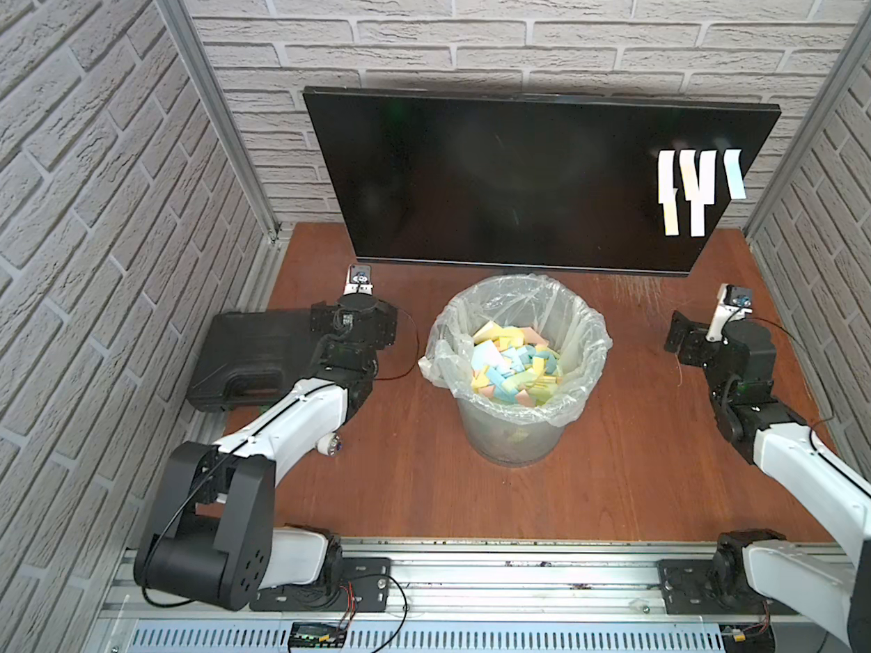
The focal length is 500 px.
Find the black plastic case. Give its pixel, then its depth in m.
(244, 352), 0.932 m
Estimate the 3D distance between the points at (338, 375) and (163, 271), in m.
0.43
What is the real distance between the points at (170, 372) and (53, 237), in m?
0.33
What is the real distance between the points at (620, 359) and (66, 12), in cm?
101.7
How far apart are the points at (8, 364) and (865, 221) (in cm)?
127.8
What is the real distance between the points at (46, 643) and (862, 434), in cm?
127.6
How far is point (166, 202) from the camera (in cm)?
85.9
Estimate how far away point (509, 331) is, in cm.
86.1
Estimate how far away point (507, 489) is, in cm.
85.5
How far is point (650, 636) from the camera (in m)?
0.72
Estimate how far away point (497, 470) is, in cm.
86.0
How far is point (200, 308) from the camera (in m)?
0.97
